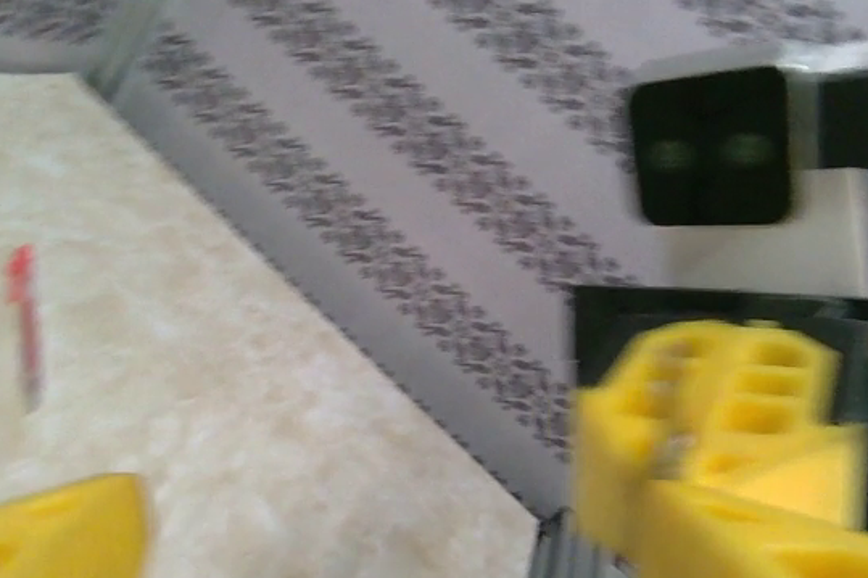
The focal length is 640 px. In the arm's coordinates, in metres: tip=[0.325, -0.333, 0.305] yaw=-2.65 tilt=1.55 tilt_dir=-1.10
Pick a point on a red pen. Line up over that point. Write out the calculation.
Red pen: at (23, 319)
Where the gripper would land: below the image
Error right in the image: about -0.109 m
Error up in the image: about 0.301 m
Image right, in the arm's axes = (cos(yaw), sin(yaw)) = (cos(-2.65), sin(-2.65)) = (-0.882, -0.472)
Image up, in the arm's axes = (-sin(yaw), cos(yaw)) = (0.472, -0.882)
Move = error right * image right + error up * image up = -0.109 * (-0.882, -0.472) + 0.301 * (0.472, -0.882) = (0.238, -0.214) m
Goal = tip + move = (0.325, -0.333) + (0.238, -0.214) = (0.563, -0.547) m
Length of the move = sqrt(0.238^2 + (-0.214)^2) = 0.320 m
Lined up already (within 0.02 m)? 0.320 >= 0.02, so no
